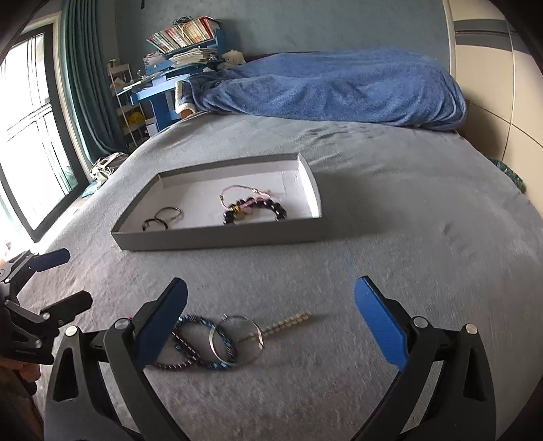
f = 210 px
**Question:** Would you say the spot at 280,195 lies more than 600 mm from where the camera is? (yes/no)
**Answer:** No

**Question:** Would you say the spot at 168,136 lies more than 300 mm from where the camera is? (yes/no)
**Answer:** Yes

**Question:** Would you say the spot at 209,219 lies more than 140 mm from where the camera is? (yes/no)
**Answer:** Yes

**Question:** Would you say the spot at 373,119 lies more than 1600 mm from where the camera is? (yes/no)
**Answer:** No

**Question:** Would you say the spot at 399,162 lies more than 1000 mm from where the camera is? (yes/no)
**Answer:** No

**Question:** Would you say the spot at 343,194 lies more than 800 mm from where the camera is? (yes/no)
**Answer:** No

